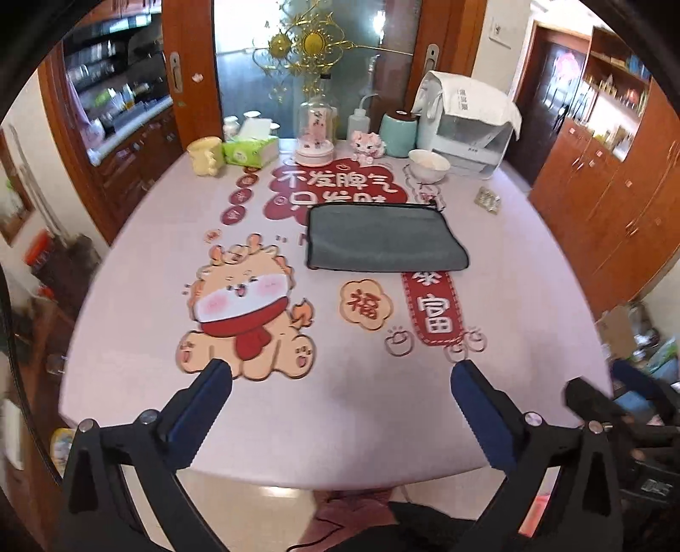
The dragon cartoon at pixel (245, 314) and the surface at (498, 121) are 0.762 metres apart.
Of the surface at (140, 151) and the red printed lettering at pixel (336, 184), the one farther from the camera is the surface at (140, 151).
Measured from the camera, the pink table at pixel (128, 340) is 0.331 metres away.
Measured point to point, the surface at (140, 151) and the pink table at pixel (128, 340) are 1.612 metres apart.
The surface at (228, 191) lies at a distance from the red printed lettering at pixel (336, 184) of about 0.264 metres.
